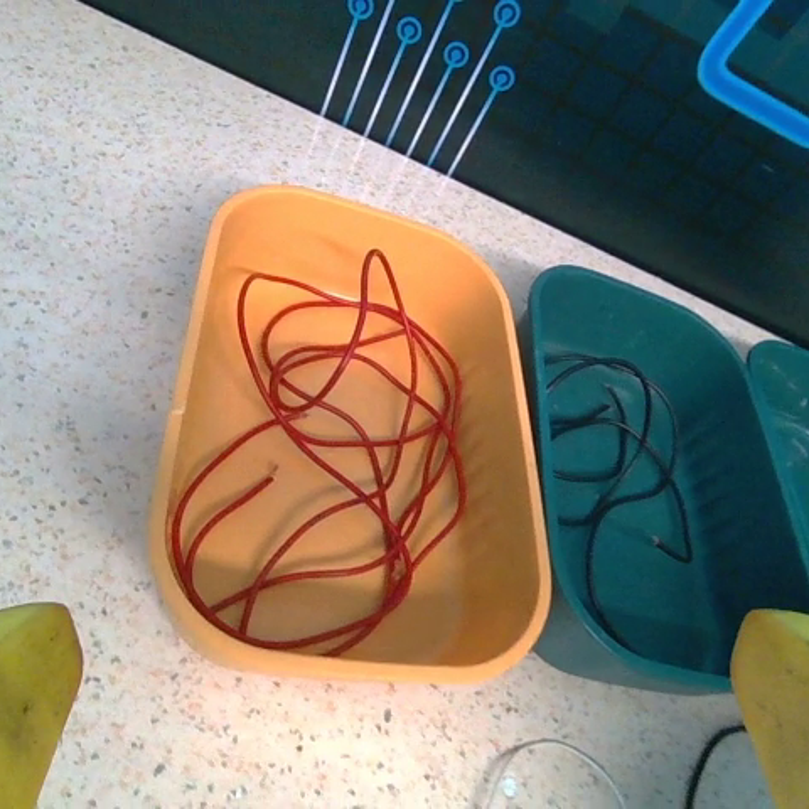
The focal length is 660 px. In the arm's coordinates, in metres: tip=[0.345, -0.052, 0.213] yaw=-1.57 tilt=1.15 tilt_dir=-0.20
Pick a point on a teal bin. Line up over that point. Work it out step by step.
Teal bin: at (563, 624)
Going straight down, the gripper lands at: (183, 789)
Gap right in the picture ~ 0.140 m
Gap up in the picture ~ 0.065 m
Picture right, in the arm's axes = (cos(yaw), sin(yaw)) = (cos(-1.57), sin(-1.57)) = (0.001, -1.000)
Picture up, in the arm's axes = (-sin(yaw), cos(yaw)) = (1.000, 0.001)
Move = gap right * picture right + gap up * picture up = 0.140 * (0.001, -1.000) + 0.065 * (1.000, 0.001) = (0.065, -0.140) m
Goal = tip + move = (0.345, -0.052) + (0.065, -0.140) = (0.410, -0.192) m
Length of the move = sqrt(0.065**2 + (-0.140)**2) = 0.154 m
Lined up to begin with (within 0.02 m)? 0.154 >= 0.02, so no
